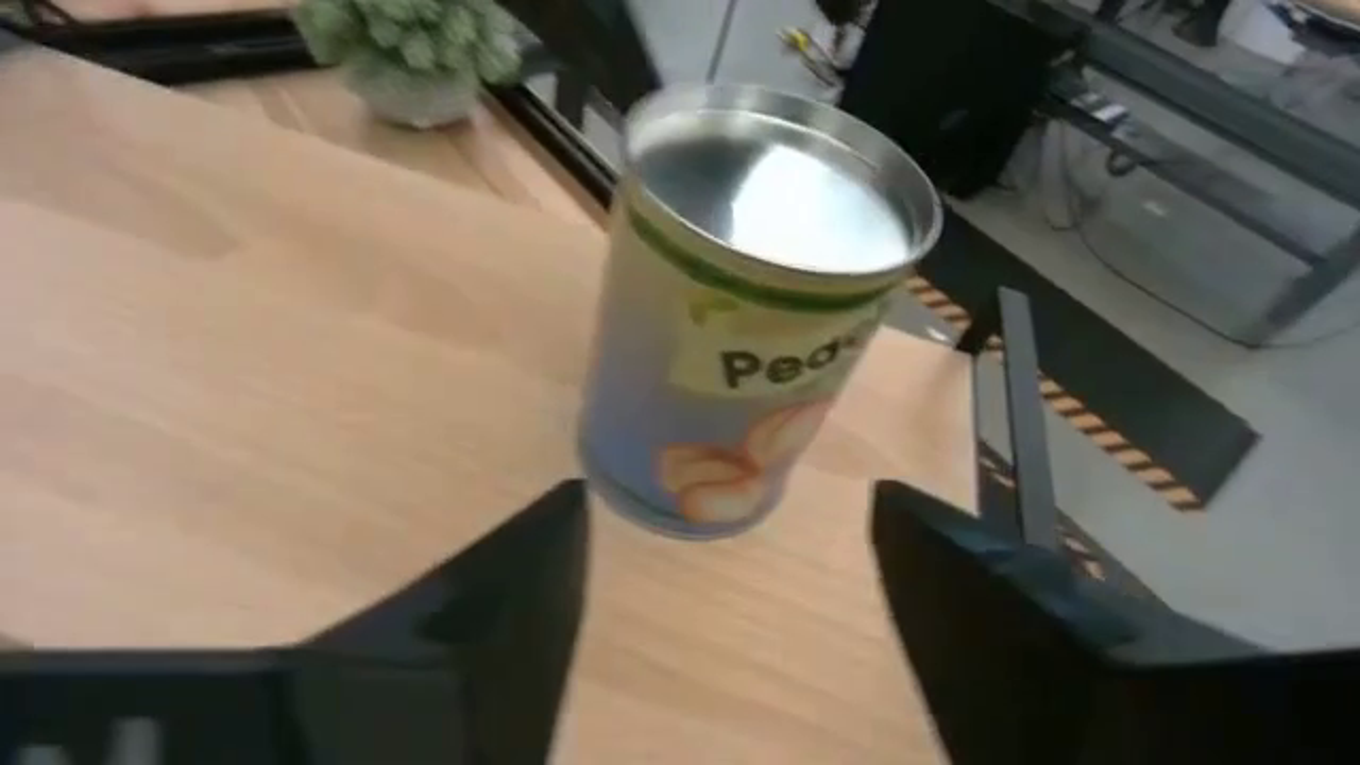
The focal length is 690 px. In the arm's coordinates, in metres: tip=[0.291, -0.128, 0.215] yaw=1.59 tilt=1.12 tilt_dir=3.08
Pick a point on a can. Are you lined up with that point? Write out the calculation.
Can: pixel (776, 215)
Going straight down, the gripper lands at: (662, 683)
Gap right in the picture ~ 0.008 m
Gap up in the picture ~ 0.062 m
Picture right, in the arm's axes = (cos(yaw), sin(yaw)) = (cos(1.59), sin(1.59)) = (-0.019, 1.000)
Picture up, in the arm's axes = (-sin(yaw), cos(yaw)) = (-1.000, -0.019)
Move = gap right * picture right + gap up * picture up = 0.008 * (-0.019, 1.000) + 0.062 * (-1.000, -0.019) = (-0.062, 0.007) m
Goal = tip + move = (0.291, -0.128) + (-0.062, 0.007) = (0.229, -0.121) m
Length of the move = sqrt((-0.062)**2 + 0.007**2) = 0.062 m
Lined up (within 0.02 m)? 0.062 >= 0.02, so no
